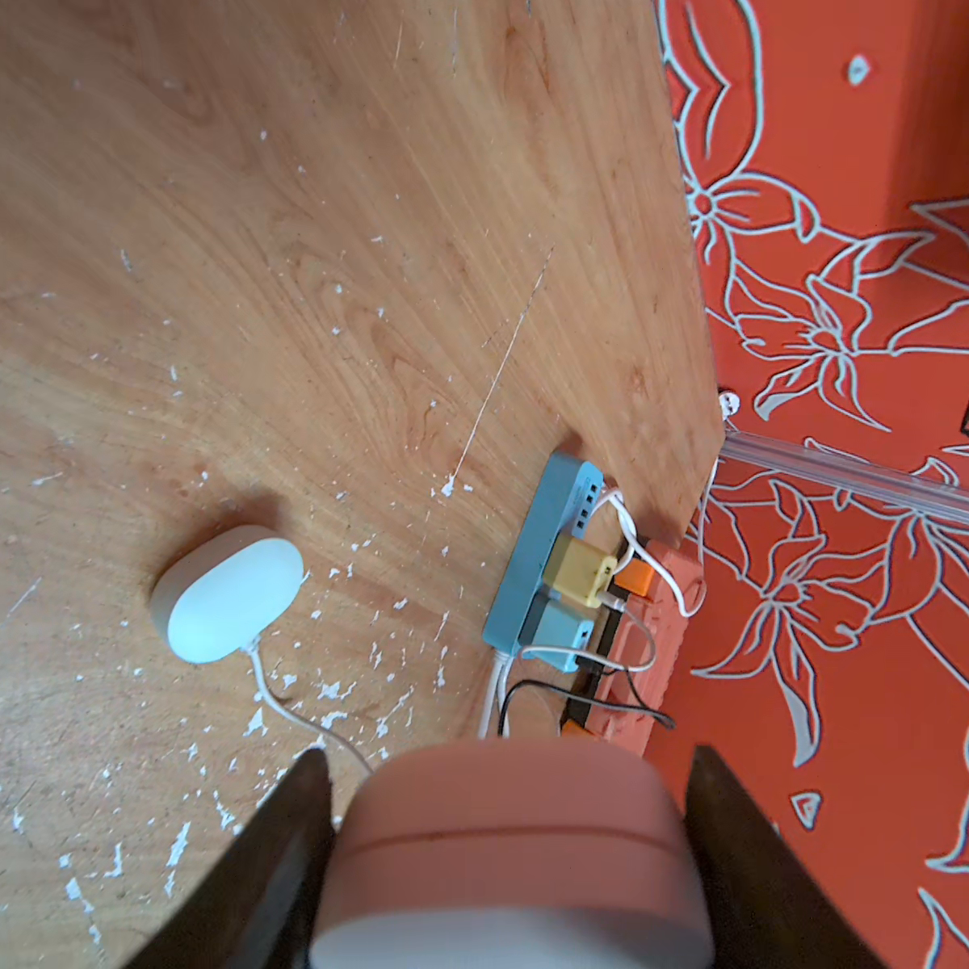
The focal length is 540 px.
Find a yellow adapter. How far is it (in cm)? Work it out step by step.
Position in the image: (580, 567)
Opposite edges: (549, 558), (607, 585)
Span in pixels = sqrt((607 - 549)^2 + (585 - 558)^2) = 64 px
True span: about 4.8 cm
Distance from the camera = focal length * true span / span in pixels = 540 * 4.8 / 64 = 40.5 cm
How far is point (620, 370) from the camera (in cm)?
51.9
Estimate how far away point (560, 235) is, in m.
0.39
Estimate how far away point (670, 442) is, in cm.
68.1
